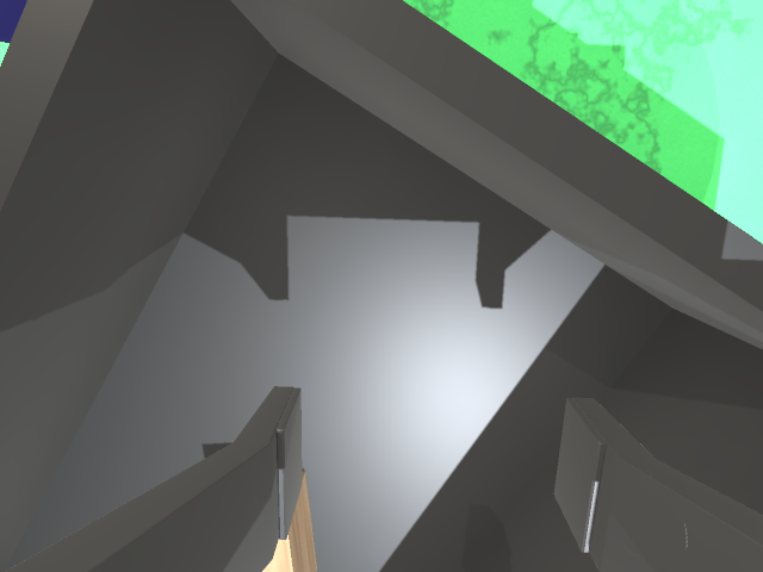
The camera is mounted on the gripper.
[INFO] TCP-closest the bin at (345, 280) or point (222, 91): the bin
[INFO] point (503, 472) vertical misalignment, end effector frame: down: 45mm
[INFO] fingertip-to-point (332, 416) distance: 67mm
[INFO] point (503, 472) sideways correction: right: 30mm
